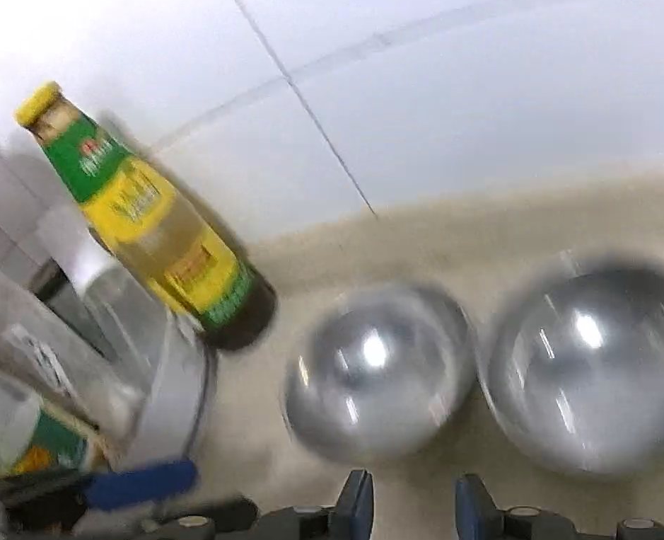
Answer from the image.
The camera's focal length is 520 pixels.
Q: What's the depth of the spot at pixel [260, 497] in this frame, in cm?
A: 32.7 cm
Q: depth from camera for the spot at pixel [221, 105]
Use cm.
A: 36.5 cm
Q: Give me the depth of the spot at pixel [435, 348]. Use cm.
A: 28.6 cm
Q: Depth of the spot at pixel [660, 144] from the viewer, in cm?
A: 27.9 cm
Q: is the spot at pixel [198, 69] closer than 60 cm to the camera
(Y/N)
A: Y
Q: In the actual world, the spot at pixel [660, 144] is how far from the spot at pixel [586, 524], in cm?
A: 23.3 cm
